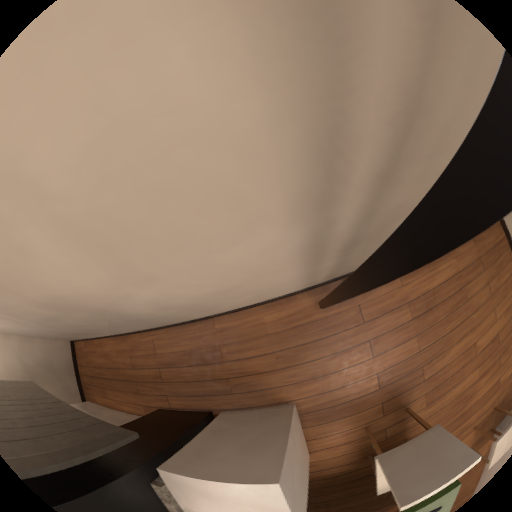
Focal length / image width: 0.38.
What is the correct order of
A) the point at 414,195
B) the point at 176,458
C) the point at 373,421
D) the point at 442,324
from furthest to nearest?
the point at 442,324, the point at 373,421, the point at 176,458, the point at 414,195

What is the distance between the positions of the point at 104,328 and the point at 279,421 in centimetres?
137.5

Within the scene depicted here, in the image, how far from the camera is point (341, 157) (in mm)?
224

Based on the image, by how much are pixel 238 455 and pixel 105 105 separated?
120.4cm

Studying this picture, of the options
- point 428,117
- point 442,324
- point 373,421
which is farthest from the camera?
point 442,324

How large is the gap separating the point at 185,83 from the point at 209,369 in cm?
166.9

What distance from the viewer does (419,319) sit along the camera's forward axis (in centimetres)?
107.8

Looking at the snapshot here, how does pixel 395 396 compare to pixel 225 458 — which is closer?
pixel 225 458

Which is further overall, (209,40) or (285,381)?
(285,381)

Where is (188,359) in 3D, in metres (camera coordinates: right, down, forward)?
(-0.570, 0.874, 1.424)

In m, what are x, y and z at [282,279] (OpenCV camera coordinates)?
(0.114, 0.101, 0.830)

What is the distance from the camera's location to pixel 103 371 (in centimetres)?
158.6

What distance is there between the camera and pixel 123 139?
126 millimetres

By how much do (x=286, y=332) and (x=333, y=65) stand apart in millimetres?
1425

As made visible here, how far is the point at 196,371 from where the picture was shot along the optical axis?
1378mm

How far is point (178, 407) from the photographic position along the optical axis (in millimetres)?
1301

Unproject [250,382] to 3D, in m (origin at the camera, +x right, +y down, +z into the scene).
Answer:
(-0.042, 0.955, 1.264)

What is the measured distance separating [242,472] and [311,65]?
1.13 metres

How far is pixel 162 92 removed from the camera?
0.335 feet

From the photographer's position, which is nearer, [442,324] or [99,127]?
[99,127]

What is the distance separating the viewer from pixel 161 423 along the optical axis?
99.3 centimetres

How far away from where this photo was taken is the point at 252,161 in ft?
0.67

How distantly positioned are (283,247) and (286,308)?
3.263ft
